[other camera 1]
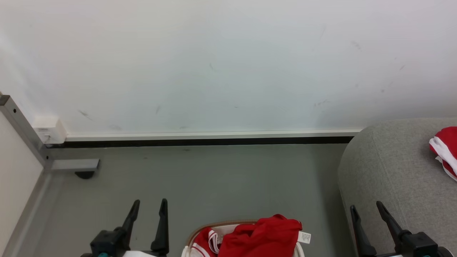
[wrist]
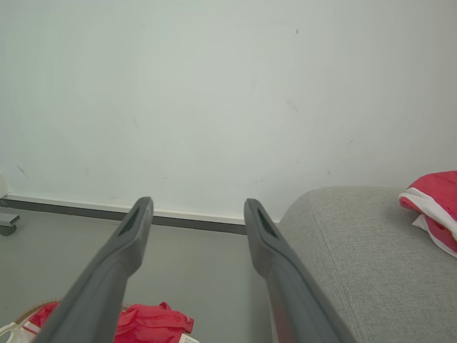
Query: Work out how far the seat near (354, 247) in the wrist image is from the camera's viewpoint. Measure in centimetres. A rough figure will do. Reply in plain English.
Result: I'd say 31 cm.
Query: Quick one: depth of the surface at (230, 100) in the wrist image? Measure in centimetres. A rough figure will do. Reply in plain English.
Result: It's 62 cm away.
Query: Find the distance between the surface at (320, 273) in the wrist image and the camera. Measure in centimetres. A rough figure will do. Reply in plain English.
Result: Around 31 cm.
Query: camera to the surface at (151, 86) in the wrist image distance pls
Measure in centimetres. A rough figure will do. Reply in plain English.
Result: 62 cm.
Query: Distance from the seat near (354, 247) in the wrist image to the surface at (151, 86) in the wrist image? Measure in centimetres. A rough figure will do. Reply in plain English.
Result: About 58 cm apart.
